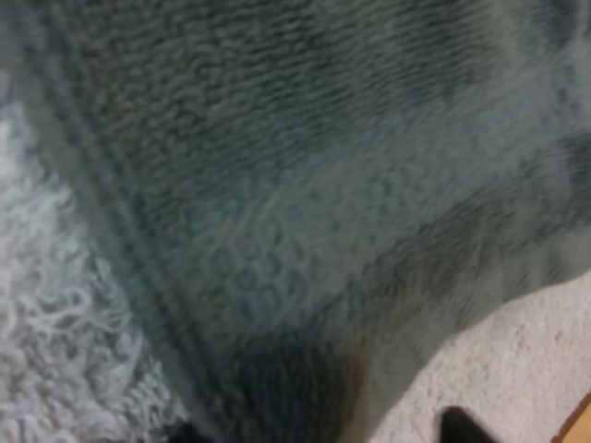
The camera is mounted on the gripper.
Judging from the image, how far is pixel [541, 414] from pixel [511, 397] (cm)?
3.8
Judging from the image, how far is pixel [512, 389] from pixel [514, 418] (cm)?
1.6
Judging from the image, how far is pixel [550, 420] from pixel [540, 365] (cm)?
3.9
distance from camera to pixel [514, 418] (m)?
0.225
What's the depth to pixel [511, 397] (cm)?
21.8
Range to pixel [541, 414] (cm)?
24.4
